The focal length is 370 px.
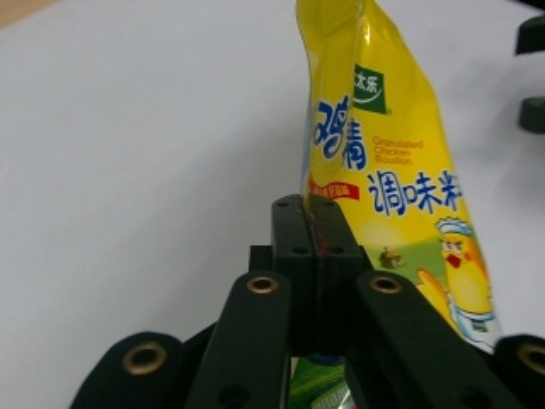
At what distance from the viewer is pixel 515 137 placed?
259mm

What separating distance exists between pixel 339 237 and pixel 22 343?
167 mm

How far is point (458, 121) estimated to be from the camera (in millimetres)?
263

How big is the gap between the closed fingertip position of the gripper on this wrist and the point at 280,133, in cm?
14.3

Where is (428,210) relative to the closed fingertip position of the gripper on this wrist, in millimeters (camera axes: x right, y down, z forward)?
(49, -5, 21)

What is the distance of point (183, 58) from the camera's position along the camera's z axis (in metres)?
0.279

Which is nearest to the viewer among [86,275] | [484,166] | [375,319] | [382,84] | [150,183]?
[375,319]

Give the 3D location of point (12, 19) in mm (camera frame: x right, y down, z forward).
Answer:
(-214, -152, 298)

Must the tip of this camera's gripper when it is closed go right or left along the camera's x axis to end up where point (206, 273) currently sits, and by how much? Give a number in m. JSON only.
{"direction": "left", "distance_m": 0.042}

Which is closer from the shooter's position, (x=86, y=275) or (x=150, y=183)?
(x=86, y=275)

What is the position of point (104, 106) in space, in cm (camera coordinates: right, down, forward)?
(-11.4, -6.7, 24.9)

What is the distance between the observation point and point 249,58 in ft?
0.928

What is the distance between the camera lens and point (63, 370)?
166mm

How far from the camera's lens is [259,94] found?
264 mm

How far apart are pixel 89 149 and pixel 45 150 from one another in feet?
0.088

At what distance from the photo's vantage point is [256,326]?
0.061 m

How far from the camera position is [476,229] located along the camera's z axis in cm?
21.9

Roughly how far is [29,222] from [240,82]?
0.537 feet

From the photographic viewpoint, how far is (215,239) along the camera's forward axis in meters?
0.204

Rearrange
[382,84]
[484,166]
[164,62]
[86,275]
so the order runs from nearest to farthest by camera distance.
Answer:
1. [382,84]
2. [86,275]
3. [484,166]
4. [164,62]

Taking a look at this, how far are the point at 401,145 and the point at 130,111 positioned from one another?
18.3cm

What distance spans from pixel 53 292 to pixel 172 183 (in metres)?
0.085

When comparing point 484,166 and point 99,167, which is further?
point 484,166

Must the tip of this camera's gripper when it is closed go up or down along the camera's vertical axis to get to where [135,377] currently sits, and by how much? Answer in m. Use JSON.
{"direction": "down", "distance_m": 0.018}

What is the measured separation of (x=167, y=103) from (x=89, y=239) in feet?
0.355

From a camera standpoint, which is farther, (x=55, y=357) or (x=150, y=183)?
(x=150, y=183)

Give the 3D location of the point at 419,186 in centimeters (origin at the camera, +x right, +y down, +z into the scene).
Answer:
(5.5, -0.7, 14.0)
